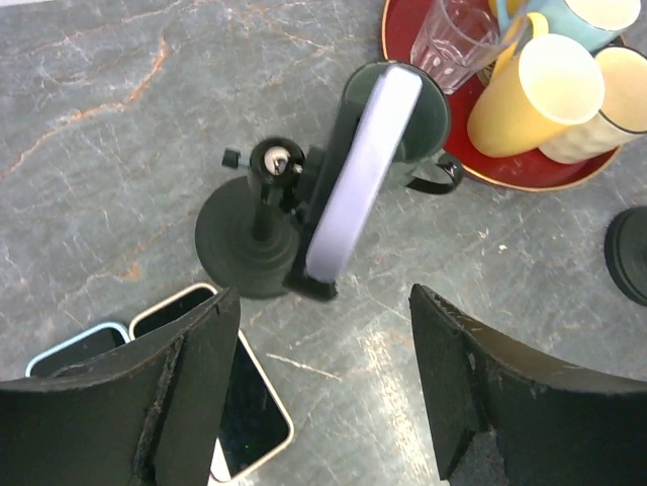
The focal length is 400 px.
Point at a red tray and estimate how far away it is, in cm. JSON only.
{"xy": [529, 171], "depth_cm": 41.9}
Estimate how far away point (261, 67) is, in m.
0.389
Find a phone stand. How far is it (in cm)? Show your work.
Position in the image: (625, 242)
Opposite edges: (625, 211), (625, 295)
Size in the image = 295 - 211 = 84 px
Actual size ≈ 9.1 cm
Depth = focal length * actual size / size in the image = 400 * 9.1 / 84 = 43.3 cm
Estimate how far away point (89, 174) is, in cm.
33.9
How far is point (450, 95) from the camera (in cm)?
42.1
